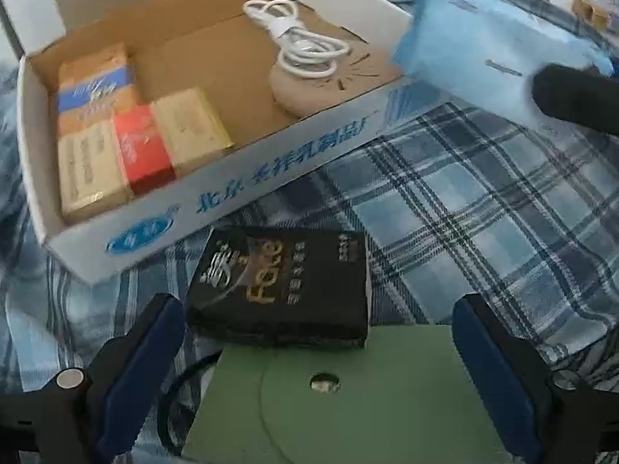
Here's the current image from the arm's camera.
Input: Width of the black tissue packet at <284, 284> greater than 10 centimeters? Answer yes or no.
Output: No.
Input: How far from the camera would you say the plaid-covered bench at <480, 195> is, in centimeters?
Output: 19.9 centimeters.
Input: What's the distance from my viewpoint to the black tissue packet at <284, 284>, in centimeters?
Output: 13.5 centimeters.
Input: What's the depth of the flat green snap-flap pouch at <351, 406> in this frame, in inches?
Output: 4.3 inches.
